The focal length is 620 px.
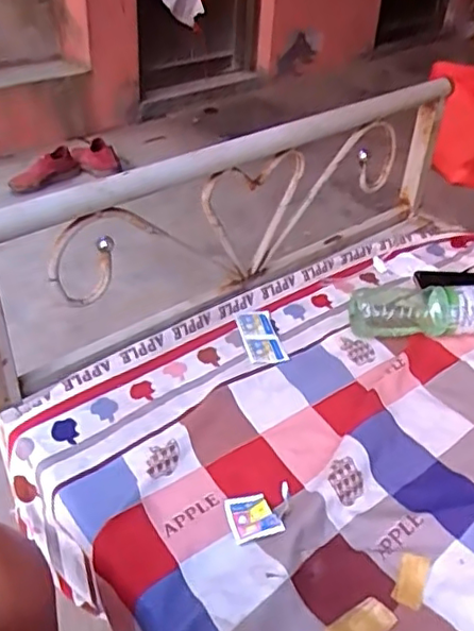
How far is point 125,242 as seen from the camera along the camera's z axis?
150.1cm

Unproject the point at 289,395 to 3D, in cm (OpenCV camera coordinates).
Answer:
(6.0, 9.1, 71.6)

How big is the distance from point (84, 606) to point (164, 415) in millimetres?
338

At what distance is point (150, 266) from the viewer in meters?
1.512

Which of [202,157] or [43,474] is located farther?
[202,157]

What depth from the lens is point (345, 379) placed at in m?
0.735

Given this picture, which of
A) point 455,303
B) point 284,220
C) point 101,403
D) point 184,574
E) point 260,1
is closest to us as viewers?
point 184,574

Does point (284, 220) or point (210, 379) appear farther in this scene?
point (284, 220)

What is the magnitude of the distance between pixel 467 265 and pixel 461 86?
119.3 centimetres

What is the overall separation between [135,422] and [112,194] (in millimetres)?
241

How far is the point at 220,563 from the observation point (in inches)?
21.12

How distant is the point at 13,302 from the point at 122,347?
0.695m

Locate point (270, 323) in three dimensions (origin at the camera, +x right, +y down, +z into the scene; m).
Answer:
(0.043, 0.010, 0.812)

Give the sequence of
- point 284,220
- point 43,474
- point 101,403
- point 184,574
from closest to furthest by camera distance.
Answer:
point 184,574 → point 43,474 → point 101,403 → point 284,220

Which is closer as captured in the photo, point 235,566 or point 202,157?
point 235,566

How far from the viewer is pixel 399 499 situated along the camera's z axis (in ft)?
1.978

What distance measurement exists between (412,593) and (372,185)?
628 mm

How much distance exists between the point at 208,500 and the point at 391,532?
16.8cm

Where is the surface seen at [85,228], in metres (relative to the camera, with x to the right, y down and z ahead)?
(-0.157, -0.090, 0.643)

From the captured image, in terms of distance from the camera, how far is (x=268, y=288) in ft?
2.771

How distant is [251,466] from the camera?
62.4 centimetres

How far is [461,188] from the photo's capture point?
6.383ft

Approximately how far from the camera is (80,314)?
4.460 ft
